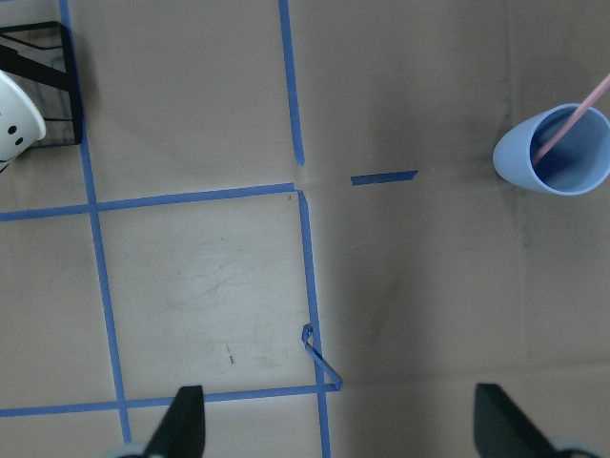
how far is the cup located at [575, 167] away from the gripper tips
Measure in cm. Leave out the unit.
37.2
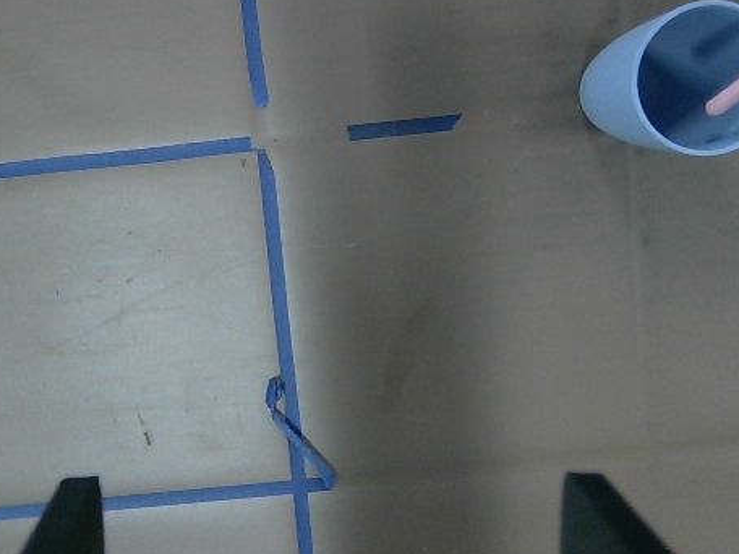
how far is the cup located at [679, 80] away from the gripper tips
Measure in cm. Leave out the unit.
40.5
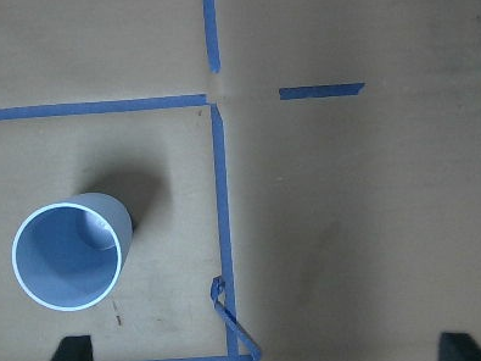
how far is the cup located at [71, 245] away from the gripper tips
Measure in cm. Leave out the unit.
36.1
